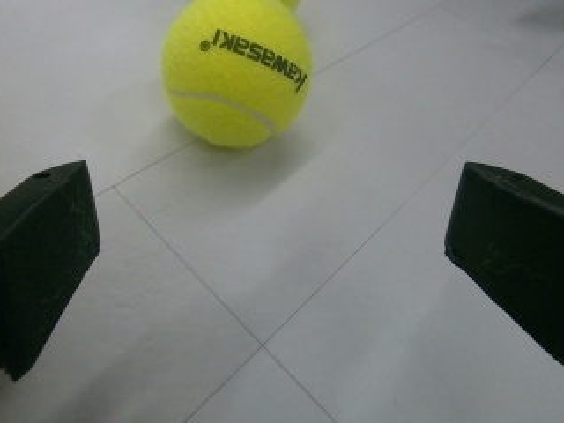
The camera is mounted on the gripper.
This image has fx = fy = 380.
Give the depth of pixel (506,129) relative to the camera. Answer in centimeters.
The distance from the camera to pixel (506,129) is 23.9 cm.
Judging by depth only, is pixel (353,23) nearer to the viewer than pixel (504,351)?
no
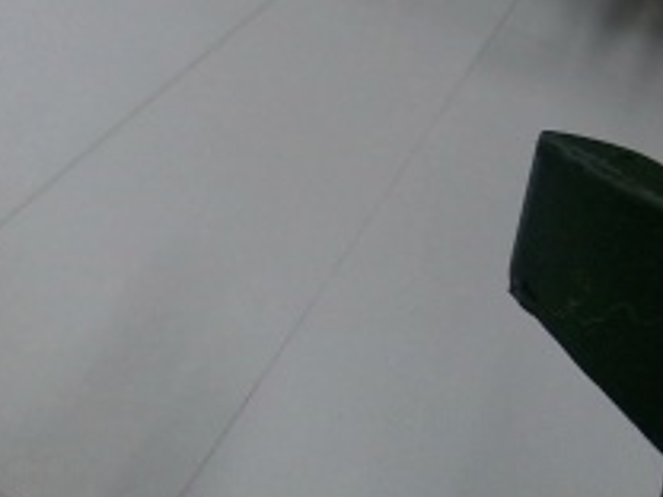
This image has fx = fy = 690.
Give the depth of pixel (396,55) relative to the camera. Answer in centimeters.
The distance from the camera to pixel (396,55) is 31.6 cm.
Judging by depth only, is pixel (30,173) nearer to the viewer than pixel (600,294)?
no
